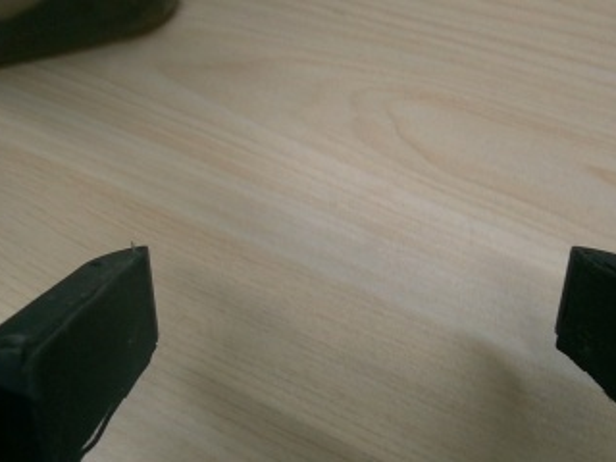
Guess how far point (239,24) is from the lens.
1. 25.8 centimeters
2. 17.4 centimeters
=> 2
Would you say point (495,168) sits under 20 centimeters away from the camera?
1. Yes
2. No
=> 1
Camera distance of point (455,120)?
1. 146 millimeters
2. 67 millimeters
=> 1
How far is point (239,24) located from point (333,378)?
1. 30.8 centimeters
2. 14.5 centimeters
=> 2
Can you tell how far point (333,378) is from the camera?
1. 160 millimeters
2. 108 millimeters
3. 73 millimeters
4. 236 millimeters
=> 2
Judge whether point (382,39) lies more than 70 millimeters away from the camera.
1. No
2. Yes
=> 2
